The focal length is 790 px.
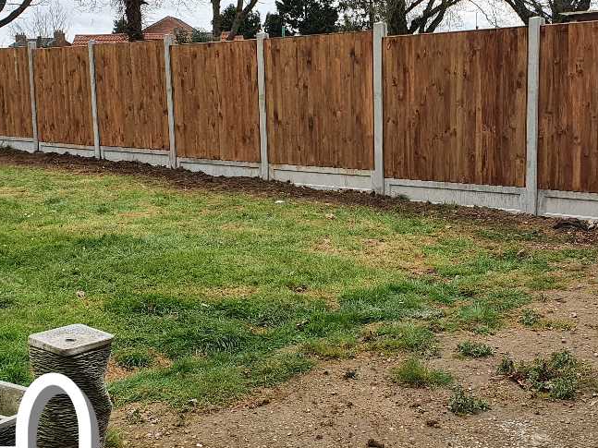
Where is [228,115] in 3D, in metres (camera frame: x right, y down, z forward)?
(-1.01, -1.58, 11.40)

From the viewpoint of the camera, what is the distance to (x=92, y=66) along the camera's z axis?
13.6 meters

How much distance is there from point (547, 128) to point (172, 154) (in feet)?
20.9

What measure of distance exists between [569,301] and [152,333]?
2.88 meters

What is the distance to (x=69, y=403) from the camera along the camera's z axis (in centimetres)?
327

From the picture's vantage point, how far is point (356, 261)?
6.79 meters

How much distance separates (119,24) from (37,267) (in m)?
28.4

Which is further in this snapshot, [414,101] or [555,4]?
[555,4]

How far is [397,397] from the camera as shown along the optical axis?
406 centimetres

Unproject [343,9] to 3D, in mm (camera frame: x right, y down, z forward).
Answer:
(1471, -7104, 25865)

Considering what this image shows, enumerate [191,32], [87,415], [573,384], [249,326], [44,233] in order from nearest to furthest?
[87,415] → [573,384] → [249,326] → [44,233] → [191,32]

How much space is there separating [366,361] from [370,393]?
46 cm

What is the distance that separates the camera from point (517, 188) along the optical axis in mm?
8383

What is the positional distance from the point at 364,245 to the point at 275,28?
101ft

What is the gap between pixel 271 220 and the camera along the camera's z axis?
28.1 ft

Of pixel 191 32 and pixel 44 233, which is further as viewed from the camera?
pixel 191 32

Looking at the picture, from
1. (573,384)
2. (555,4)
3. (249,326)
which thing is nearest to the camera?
(573,384)

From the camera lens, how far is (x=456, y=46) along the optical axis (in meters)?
8.63

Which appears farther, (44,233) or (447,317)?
(44,233)

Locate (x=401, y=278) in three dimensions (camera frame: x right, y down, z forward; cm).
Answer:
(82, 43, 627)

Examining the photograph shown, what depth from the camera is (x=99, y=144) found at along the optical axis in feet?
45.7

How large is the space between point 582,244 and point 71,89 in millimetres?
10032

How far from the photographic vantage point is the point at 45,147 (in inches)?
599
